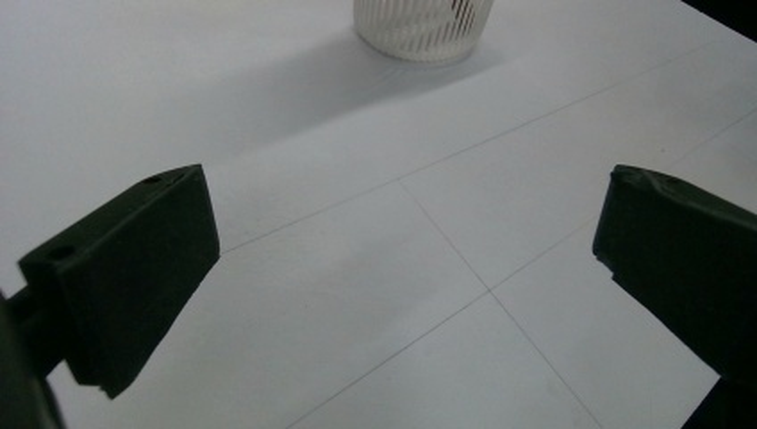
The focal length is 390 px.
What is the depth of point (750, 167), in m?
0.335
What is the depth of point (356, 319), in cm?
19.9
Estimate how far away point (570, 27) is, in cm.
42.9
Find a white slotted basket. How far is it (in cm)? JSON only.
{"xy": [418, 31], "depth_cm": 31.3}
